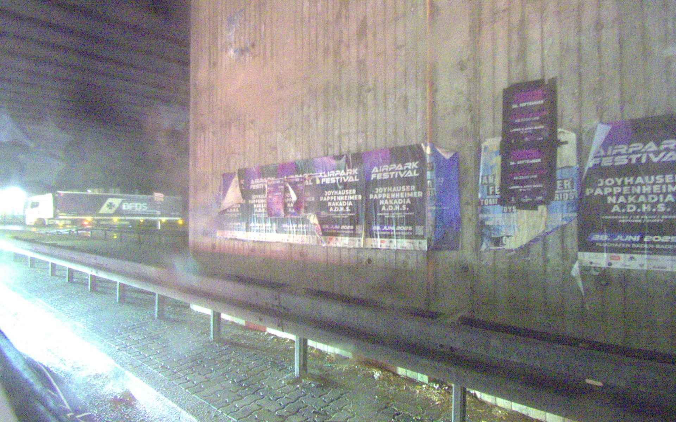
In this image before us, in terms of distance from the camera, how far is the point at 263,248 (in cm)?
399

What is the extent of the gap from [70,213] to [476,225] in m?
50.7

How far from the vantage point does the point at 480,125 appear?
2538mm

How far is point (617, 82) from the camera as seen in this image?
203 centimetres

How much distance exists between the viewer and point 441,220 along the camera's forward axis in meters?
2.72

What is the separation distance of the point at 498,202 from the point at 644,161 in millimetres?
793

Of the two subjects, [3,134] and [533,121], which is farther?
[3,134]

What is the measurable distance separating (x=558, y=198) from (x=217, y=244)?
12.4 ft

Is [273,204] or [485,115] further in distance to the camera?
[273,204]

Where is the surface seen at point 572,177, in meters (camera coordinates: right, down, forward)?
(1.47, -0.20, 2.16)

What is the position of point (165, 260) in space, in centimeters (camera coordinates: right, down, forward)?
(-504, 149, 1060)

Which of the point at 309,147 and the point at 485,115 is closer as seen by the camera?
the point at 485,115

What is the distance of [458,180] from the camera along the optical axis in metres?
2.69

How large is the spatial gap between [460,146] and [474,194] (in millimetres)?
378

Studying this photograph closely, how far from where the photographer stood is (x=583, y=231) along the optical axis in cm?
213

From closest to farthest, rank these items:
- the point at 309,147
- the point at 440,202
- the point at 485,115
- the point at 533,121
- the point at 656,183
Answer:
1. the point at 656,183
2. the point at 533,121
3. the point at 485,115
4. the point at 440,202
5. the point at 309,147

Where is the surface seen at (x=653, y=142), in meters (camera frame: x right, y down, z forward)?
(1.78, -0.36, 1.95)

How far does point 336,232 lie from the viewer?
3.30m

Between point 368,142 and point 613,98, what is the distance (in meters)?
1.70

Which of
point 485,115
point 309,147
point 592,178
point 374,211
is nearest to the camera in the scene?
point 592,178

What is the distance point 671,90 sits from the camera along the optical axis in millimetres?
1907

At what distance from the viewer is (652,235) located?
1933 millimetres

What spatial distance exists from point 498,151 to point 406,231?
897 mm
